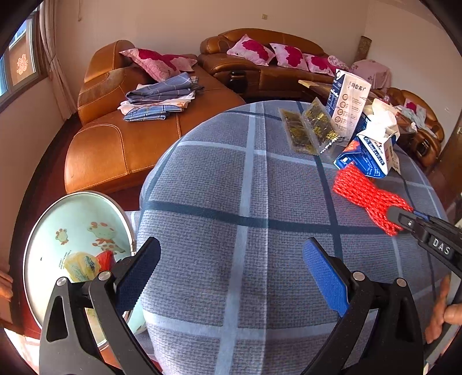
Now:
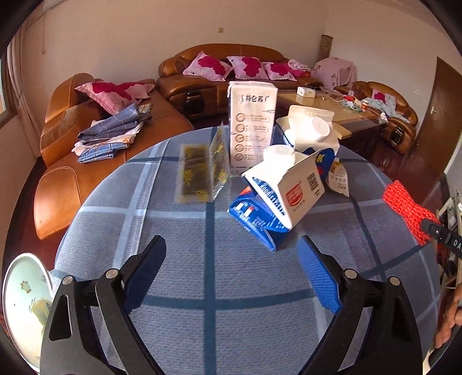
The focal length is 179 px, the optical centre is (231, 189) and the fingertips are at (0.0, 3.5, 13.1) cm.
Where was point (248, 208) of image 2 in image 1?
[351, 161]
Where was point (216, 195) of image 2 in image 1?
[324, 150]
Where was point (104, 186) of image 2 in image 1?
[209, 127]
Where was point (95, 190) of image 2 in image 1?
[196, 129]
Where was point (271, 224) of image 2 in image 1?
[370, 173]
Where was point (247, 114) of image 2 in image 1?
[350, 96]
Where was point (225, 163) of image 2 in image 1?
[333, 127]
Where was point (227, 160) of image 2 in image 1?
[333, 125]
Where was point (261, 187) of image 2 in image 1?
[369, 145]
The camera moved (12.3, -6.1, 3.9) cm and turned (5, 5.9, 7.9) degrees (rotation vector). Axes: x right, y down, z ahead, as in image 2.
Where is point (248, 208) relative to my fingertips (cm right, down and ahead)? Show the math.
In image 1: (351, 161)
Lens distortion: too large to triangulate
Depth by eye ≈ 18.8 cm
Right of the camera = (x − centre x) × depth / focal length = (248 − 231) × 18.8 / 179 = 1.8 cm
Down from the camera = (y − centre y) × depth / focal length = (208 − 189) × 18.8 / 179 = 2.0 cm
Offset = (right, down, depth) − fingertips = (1.8, 2.0, 18.8) − (0.0, 3.5, 13.1) = (1.8, -1.5, 5.7) cm
Would the fingertips close on that exact spot? no
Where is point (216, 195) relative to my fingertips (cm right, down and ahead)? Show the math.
In image 1: (324, 150)
Lens distortion: too large to triangulate
Depth by eye ≈ 21.8 cm
Right of the camera = (x − centre x) × depth / focal length = (216 − 231) × 21.8 / 179 = -1.8 cm
Down from the camera = (y − centre y) × depth / focal length = (195 − 189) × 21.8 / 179 = 0.7 cm
Offset = (right, down, depth) − fingertips = (-1.8, 0.7, 21.8) − (0.0, 3.5, 13.1) = (-1.8, -2.8, 8.7) cm
Would the fingertips close on that exact spot? no
